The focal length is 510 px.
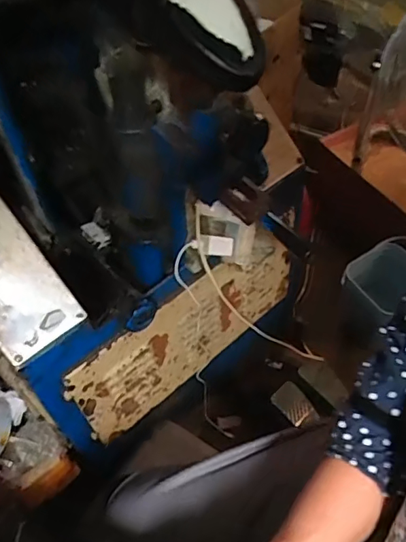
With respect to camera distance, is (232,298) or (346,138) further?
(346,138)

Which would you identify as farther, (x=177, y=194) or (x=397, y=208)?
(x=397, y=208)

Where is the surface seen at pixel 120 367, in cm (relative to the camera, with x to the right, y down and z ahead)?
(-14.9, 17.6, 94.3)

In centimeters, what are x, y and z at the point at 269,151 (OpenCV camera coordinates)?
(14.1, -25.0, 107.1)

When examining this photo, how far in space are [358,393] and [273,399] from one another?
3.000ft

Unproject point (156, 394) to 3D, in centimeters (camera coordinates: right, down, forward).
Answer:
(-10.0, 26.7, 111.2)

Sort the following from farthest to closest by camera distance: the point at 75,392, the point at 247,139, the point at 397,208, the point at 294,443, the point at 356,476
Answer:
the point at 397,208, the point at 75,392, the point at 247,139, the point at 294,443, the point at 356,476

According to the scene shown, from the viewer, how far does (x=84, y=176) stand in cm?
120.8

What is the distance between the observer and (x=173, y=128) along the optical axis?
69.5 cm

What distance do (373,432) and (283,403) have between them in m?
0.93

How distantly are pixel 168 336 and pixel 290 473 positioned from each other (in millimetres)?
515

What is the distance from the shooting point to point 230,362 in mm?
1333

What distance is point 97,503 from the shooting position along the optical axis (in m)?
1.12

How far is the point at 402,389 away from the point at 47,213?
736mm

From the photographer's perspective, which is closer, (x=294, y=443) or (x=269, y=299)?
(x=294, y=443)

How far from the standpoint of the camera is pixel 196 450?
1152 millimetres

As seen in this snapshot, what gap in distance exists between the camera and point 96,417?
1001 mm

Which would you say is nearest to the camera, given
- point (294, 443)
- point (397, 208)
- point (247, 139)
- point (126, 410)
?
point (294, 443)

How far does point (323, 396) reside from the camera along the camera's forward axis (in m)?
1.32

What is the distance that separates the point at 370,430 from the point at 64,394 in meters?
0.64

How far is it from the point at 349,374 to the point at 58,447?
0.92 meters

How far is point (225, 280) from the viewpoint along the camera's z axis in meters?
1.05

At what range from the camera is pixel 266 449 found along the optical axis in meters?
0.56
